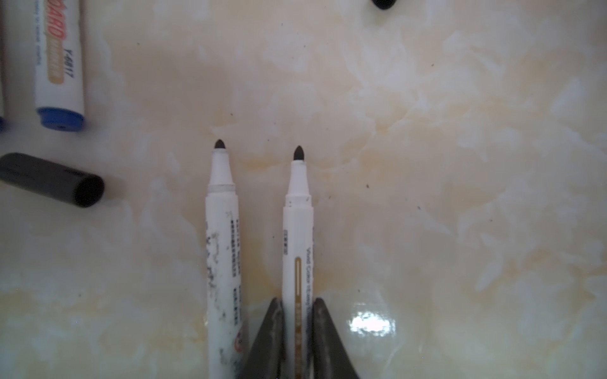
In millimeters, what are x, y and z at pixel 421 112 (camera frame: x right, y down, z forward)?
(63, -36, 106)

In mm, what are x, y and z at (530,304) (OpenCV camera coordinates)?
(115, 53, 104)

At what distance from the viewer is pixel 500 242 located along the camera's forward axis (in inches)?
4.12

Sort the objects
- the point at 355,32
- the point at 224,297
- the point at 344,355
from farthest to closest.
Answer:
the point at 355,32, the point at 224,297, the point at 344,355

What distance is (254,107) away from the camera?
0.336 ft

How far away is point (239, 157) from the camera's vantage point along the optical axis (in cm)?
10.1

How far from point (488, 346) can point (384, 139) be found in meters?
0.11

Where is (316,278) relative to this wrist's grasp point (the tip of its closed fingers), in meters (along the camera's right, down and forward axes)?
(0.011, -0.011, 0.006)

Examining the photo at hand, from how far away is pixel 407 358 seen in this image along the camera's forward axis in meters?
0.10

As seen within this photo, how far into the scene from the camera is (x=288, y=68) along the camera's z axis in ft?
0.34

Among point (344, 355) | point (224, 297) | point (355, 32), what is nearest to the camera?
point (344, 355)

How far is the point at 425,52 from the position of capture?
108mm

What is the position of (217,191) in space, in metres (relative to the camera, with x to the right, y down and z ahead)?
(-0.033, 0.001, 0.089)

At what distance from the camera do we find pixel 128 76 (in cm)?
10.1

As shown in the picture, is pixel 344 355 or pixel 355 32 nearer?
pixel 344 355

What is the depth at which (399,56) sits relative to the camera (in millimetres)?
107

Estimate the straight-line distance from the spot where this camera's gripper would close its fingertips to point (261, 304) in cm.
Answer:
1.5

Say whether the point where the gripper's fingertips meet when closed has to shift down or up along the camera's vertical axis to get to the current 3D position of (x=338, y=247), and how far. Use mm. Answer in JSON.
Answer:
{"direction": "up", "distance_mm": 25}

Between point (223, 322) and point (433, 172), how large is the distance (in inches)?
4.51

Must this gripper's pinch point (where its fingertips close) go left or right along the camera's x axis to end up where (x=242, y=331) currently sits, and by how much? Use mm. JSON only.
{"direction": "left", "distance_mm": 23}

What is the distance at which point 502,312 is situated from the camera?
103 mm

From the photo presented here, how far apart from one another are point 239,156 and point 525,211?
0.14 meters

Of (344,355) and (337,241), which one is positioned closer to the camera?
(344,355)

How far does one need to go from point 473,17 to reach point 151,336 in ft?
0.70

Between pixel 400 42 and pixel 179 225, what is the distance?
0.449ft

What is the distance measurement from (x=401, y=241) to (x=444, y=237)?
2.2 centimetres

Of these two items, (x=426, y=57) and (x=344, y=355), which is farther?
(x=426, y=57)
